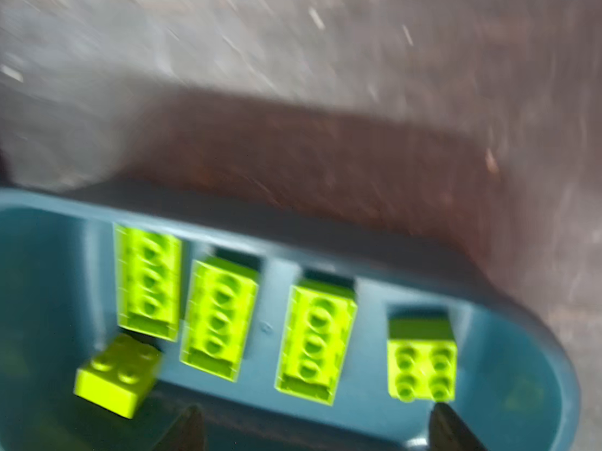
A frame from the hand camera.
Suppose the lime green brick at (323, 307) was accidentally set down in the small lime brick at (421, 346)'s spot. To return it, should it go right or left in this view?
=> left
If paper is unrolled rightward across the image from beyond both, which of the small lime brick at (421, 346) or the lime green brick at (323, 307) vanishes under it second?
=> the small lime brick
